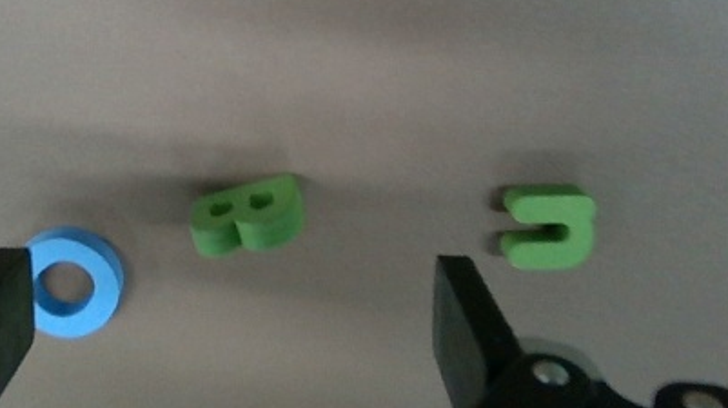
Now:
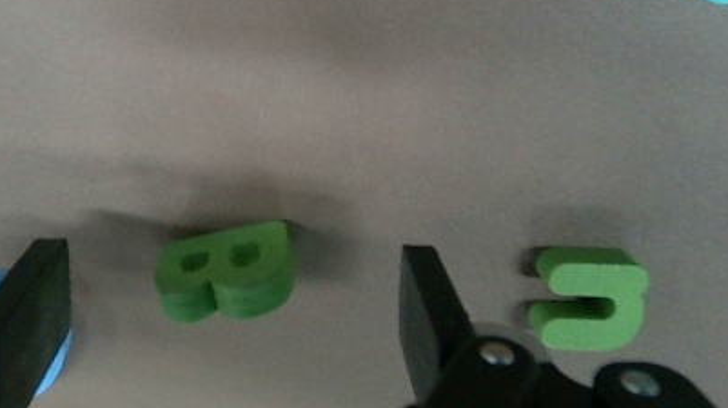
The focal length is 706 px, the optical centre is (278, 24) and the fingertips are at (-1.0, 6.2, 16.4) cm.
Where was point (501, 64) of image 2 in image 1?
[463, 36]
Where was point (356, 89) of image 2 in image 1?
[345, 63]
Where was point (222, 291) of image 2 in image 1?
[244, 228]
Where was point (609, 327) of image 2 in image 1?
[565, 248]
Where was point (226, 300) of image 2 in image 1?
[248, 235]
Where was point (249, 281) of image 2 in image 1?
[266, 220]
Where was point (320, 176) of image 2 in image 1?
[320, 136]
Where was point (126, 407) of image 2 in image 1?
[171, 331]
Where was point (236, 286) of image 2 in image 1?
[255, 223]
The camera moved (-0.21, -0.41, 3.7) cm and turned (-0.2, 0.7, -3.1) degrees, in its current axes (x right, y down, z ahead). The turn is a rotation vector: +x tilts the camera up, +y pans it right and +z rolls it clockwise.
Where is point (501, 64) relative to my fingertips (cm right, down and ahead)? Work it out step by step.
In image 1: (463, 36)
Lens distortion: small
Without the rotation = (463, 36) rotated by (0.2, -0.7, 3.1) degrees = (453, 43)
Shift in x = 453 - 501 = -48 px
Pixels from centre = 453 - 278 = 175 px
Depth = (focal length * move right - pixels from centre * move ahead) / shift = (706 * (-0.21) - 175 * 3.7) / (-48) = (-148.26 - 647.5) / (-48) = -795.76 / (-48) = 16.6 cm
Right of the camera = (x - centre x) * depth / focal length = (501 - 278) * 16.6 / 706 = 5.2 cm
Down from the camera = (y - centre y) * depth / focal length = (64 - 24) * 16.6 / 706 = 0.9 cm
Offset = (right, down, depth) - fingertips = (5.2, 0.9, 16.6) - (-1.0, 6.2, 16.4) = (6.2, -5.3, 0.2) cm
Would the fingertips close on that exact spot? no
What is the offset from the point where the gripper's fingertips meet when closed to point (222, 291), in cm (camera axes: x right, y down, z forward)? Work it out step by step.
In image 1: (244, 228)
Lens distortion: small
Without the rotation = (244, 228) rotated by (0.2, -0.7, 3.1) degrees = (224, 223)
Shift in y = 223 - 291 = -68 px
Pixels from centre = 223 - 24 = 199 px
Depth = (focal length * move down - pixels from centre * move ahead) / shift = (706 * (-0.41) - 199 * 3.7) / (-68) = (-289.46 - 736.3) / (-68) = -1025.76 / (-68) = 15.1 cm
Right of the camera = (x - centre x) * depth / focal length = (222 - 278) * 15.1 / 706 = -1.2 cm
Down from the camera = (y - centre y) * depth / focal length = (291 - 24) * 15.1 / 706 = 5.7 cm
Offset = (right, down, depth) - fingertips = (-1.2, 5.7, 15.1) - (-1.0, 6.2, 16.4) = (-0.2, -0.5, -1.3) cm
Would the fingertips close on that exact spot? yes
